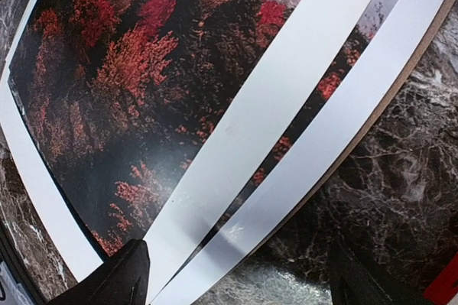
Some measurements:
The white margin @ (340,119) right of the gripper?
yes
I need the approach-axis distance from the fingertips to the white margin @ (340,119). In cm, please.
2.2 cm
